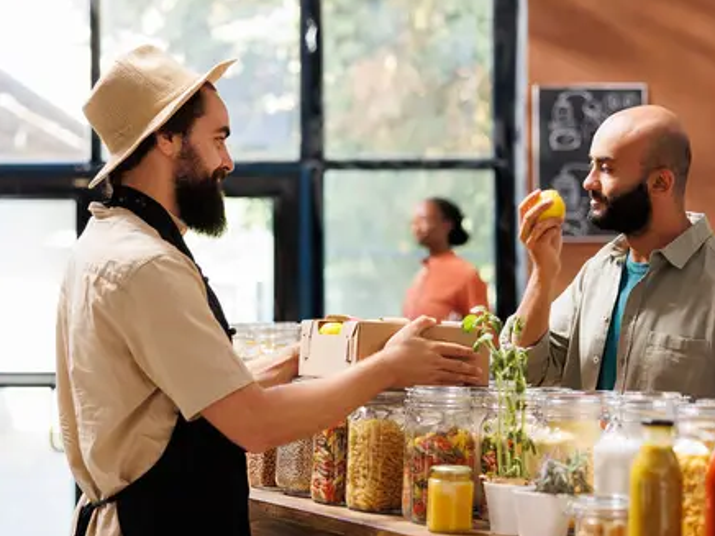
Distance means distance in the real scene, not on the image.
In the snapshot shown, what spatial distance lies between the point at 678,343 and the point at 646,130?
49 cm

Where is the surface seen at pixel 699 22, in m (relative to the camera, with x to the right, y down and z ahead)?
(1.66, -1.20, 6.58)

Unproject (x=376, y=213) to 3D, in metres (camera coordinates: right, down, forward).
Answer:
(0.09, -0.27, 6.74)

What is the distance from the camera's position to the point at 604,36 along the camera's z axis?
6545 millimetres

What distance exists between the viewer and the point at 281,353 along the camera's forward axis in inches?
115

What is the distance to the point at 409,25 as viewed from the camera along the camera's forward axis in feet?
22.3

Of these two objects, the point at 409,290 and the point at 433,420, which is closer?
the point at 433,420

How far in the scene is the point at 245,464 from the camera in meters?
2.46

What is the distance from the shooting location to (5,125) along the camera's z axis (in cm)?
677

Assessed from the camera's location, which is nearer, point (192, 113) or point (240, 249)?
point (192, 113)

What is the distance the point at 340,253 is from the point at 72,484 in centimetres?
177

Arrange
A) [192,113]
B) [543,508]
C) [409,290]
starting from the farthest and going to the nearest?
[409,290] → [192,113] → [543,508]

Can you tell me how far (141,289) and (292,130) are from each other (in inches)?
179

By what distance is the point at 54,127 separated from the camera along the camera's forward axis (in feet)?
22.2

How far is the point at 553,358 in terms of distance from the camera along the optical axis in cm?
325

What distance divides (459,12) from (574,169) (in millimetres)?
1024

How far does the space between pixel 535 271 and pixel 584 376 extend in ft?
1.17

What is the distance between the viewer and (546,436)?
88.2 inches

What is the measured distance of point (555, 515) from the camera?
2.10 m

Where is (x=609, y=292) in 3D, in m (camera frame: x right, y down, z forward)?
(0.59, 0.06, 3.15)

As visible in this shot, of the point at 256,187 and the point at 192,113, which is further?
the point at 256,187

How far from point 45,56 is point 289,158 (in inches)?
52.6

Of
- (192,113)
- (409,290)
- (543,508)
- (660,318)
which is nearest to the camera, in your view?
(543,508)
